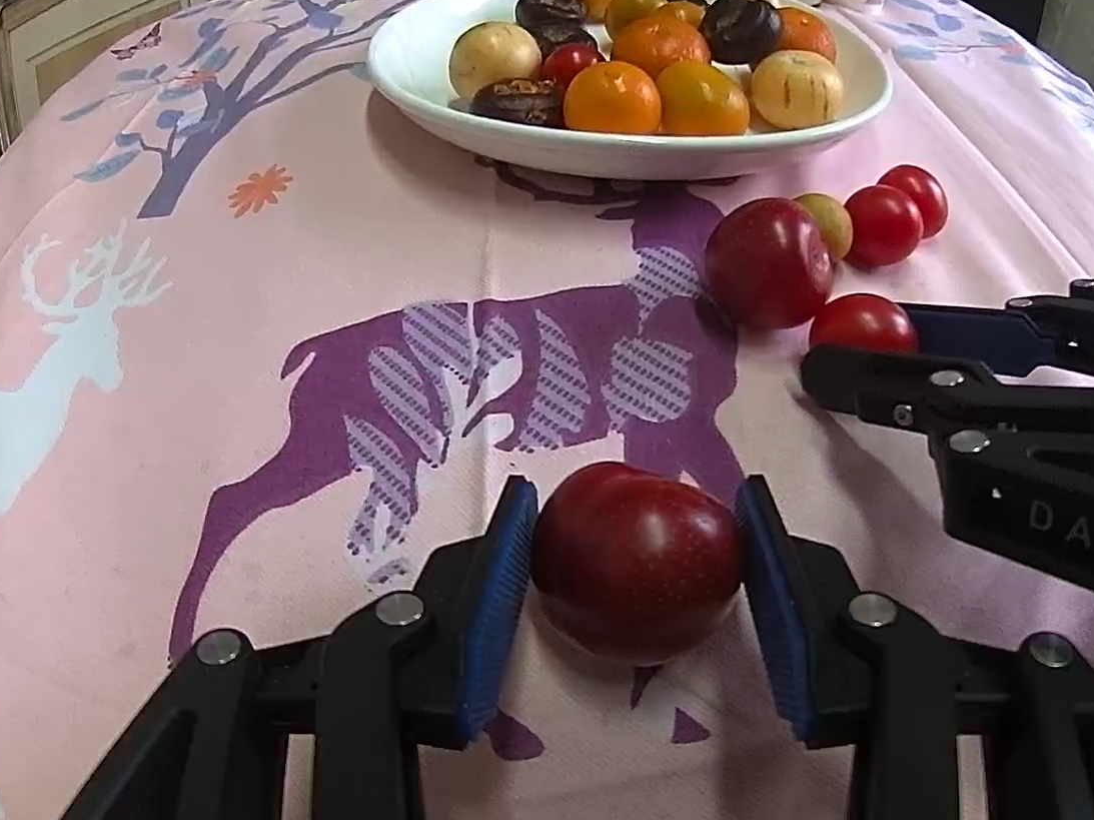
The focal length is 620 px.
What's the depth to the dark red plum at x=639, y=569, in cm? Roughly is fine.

around 10 cm

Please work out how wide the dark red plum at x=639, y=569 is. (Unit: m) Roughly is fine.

around 0.04 m

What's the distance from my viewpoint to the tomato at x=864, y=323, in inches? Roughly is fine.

around 6 in

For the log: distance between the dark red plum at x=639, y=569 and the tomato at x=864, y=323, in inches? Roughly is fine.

around 4 in

